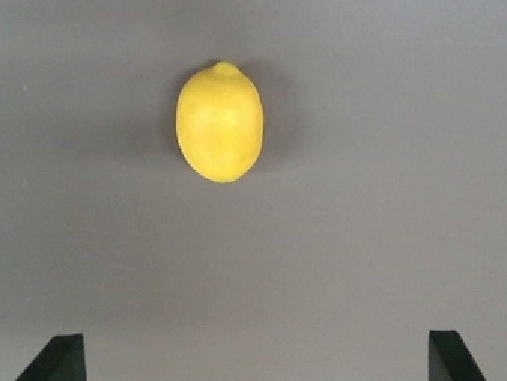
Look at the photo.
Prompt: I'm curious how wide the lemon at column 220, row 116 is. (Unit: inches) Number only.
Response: 2.5

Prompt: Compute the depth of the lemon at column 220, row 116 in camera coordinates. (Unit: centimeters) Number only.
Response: 41.8

